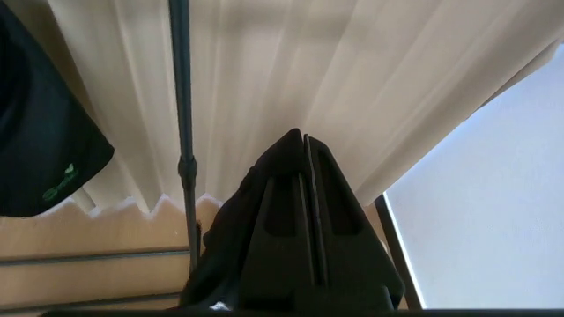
**Camera-to-point at column 94, row 232 range? No need to be exact.**
That's 1168 millimetres.

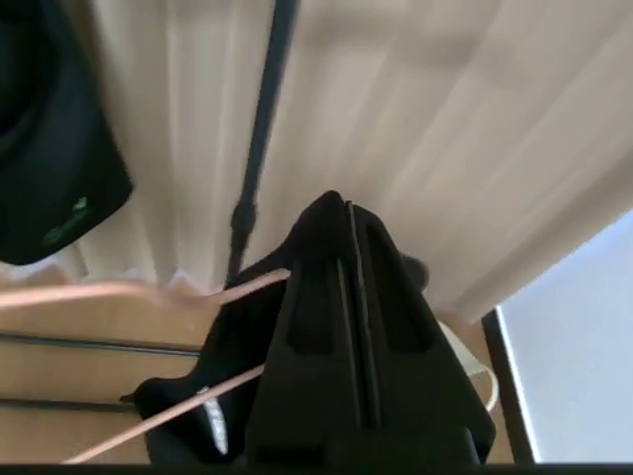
**Camera-to-point at column 50, row 269 range? No need to be exact.**
That's 1274 millimetres.

